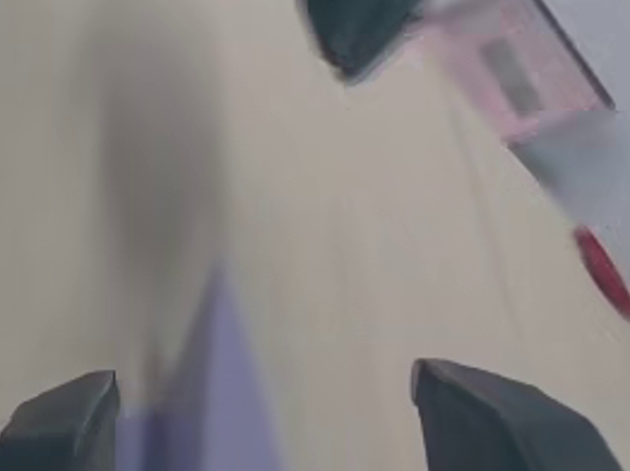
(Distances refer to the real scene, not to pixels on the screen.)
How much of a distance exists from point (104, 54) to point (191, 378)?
0.11m

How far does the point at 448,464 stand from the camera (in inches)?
3.59

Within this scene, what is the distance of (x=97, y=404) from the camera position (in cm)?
8.4

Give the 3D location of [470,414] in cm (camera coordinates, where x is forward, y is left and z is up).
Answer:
(8.6, -1.4, -1.6)

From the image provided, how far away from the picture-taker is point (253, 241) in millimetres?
281

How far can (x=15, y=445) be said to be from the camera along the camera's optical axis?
0.237ft

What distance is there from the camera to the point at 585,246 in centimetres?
75.9

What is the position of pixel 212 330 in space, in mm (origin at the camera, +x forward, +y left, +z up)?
(231, 25, -23)

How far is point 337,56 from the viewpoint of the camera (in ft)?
0.75

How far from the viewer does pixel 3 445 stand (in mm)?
72

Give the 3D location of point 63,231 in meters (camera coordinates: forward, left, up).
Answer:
(0.203, 0.055, 0.001)

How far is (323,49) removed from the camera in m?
0.23

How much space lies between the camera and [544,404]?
0.08 metres
